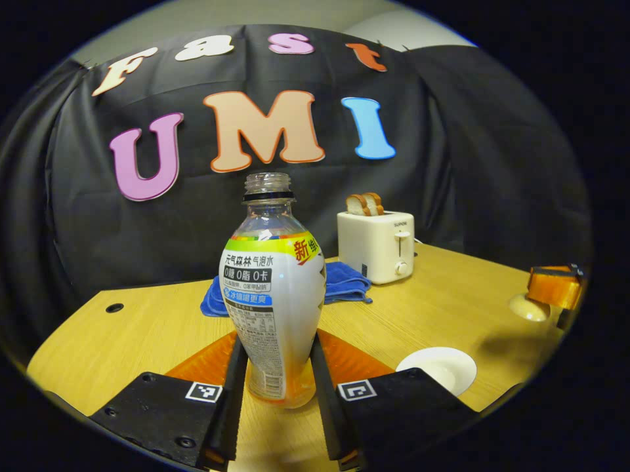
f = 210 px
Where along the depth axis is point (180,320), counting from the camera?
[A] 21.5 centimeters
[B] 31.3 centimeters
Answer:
B
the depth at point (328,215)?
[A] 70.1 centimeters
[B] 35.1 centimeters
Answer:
A
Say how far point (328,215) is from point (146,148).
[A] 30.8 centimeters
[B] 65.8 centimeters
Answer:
B
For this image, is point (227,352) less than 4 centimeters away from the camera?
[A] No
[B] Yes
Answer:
A
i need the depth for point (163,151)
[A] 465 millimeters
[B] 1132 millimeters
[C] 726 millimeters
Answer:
A
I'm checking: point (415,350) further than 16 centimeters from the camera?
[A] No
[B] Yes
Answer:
B
